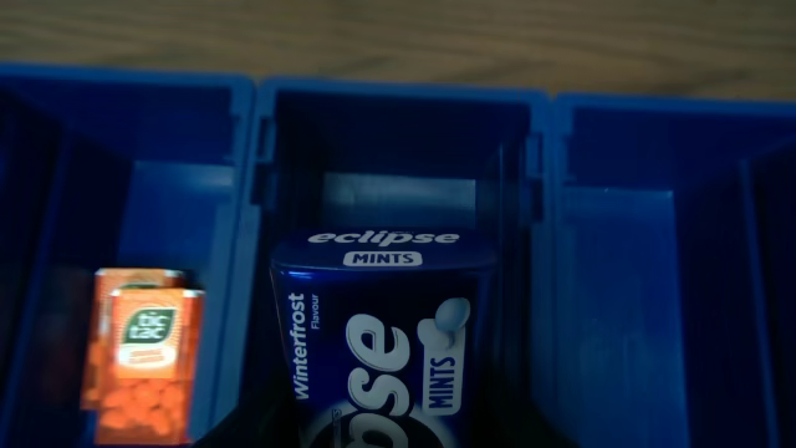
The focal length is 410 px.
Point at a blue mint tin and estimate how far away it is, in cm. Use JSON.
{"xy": [378, 336], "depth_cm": 6.4}
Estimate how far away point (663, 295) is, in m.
0.204
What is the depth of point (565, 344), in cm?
12.4
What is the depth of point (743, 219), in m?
0.169
